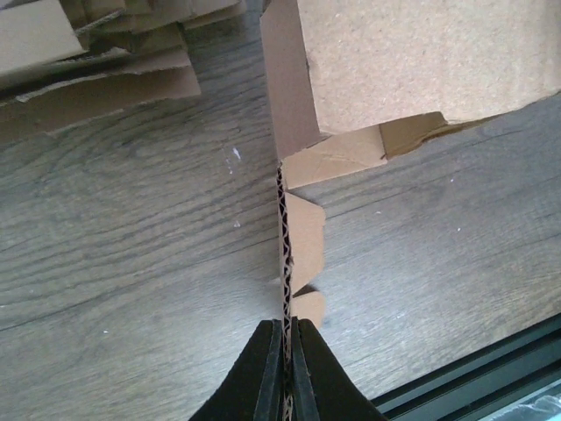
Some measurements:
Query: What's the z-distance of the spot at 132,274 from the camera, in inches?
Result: Close to 11.6 inches.
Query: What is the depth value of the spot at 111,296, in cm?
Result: Looks like 29.3 centimeters.
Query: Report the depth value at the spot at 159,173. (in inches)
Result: That's 11.8 inches.
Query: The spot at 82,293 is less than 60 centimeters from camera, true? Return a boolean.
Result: True
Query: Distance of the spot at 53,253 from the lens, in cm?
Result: Looks like 28.6 centimeters.
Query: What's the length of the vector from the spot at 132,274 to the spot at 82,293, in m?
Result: Close to 0.044 meters.
